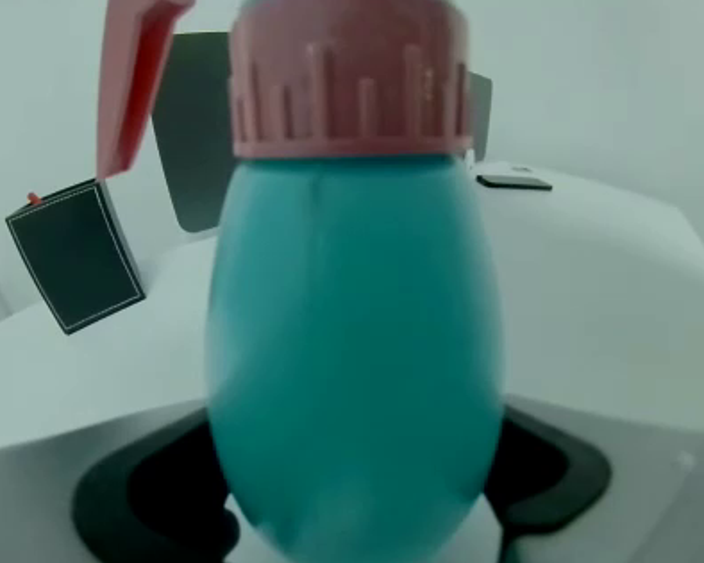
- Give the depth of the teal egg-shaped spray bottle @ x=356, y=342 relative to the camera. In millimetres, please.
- Roughly 50 millimetres
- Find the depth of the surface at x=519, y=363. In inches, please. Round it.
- Roughly 6 inches
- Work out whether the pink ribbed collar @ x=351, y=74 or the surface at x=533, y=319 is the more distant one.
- The surface at x=533, y=319
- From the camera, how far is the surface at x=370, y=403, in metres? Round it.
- Roughly 0.05 metres
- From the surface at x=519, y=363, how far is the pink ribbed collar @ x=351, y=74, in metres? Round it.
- Roughly 0.18 metres
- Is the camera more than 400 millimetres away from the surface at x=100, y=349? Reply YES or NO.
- NO
